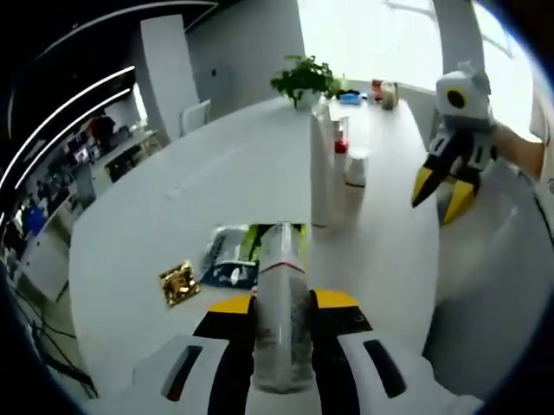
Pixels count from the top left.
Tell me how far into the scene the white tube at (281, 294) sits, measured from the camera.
9.5 cm
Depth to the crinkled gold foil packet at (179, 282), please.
23.5 cm
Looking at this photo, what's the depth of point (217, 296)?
21.7 cm
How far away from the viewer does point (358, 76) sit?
168.4 cm
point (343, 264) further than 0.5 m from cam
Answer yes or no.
No
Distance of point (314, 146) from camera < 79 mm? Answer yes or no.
No
